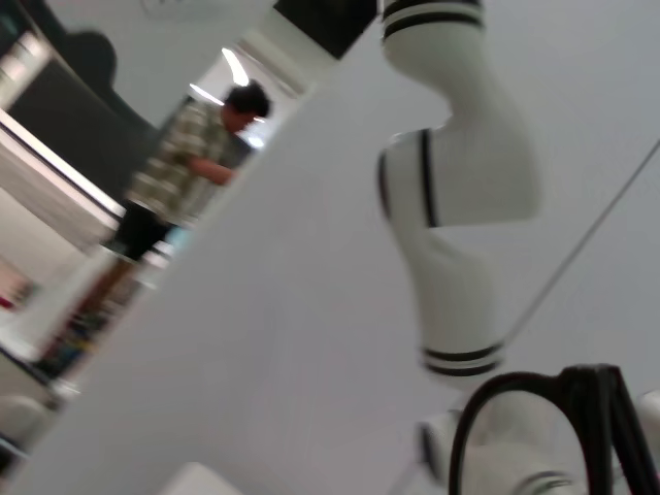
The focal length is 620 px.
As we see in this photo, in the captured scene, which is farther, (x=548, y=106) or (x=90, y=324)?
(x=90, y=324)

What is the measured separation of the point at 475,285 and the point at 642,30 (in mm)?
555

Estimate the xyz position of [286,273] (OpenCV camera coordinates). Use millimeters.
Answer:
(-63, 30, 778)

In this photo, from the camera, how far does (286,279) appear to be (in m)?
0.777

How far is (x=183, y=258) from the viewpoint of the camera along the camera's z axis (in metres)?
0.785

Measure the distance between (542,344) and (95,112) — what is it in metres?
3.644

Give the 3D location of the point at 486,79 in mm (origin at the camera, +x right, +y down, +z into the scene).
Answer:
(93, -106, 392)

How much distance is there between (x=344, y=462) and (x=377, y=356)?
0.430ft

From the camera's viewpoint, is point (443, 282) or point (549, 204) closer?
point (443, 282)

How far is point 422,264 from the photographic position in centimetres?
42.4

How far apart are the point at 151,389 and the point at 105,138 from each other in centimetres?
336.2

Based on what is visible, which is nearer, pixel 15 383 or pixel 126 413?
pixel 126 413

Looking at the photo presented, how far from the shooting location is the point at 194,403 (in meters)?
0.764

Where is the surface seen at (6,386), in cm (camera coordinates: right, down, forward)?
(-94.8, 39.3, 181.0)

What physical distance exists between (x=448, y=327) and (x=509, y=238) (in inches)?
14.81

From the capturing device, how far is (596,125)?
78.1cm

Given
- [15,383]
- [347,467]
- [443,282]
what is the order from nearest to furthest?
[443,282] < [347,467] < [15,383]

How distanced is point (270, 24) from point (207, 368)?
3.338m

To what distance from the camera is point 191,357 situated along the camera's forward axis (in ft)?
2.526

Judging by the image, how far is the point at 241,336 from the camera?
2.528ft

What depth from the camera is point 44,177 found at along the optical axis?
3.754 m

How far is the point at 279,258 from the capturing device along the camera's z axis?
2.559 ft

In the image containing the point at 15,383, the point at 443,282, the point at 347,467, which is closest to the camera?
the point at 443,282
